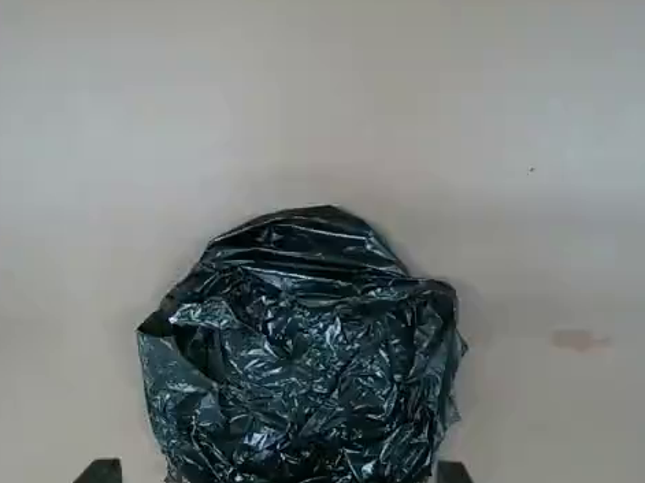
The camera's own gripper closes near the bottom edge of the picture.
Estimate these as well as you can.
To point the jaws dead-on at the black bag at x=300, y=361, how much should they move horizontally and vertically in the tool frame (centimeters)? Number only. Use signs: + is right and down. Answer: (-0.9, 6.9)
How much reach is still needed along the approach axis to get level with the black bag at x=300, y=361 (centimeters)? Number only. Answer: 40.3
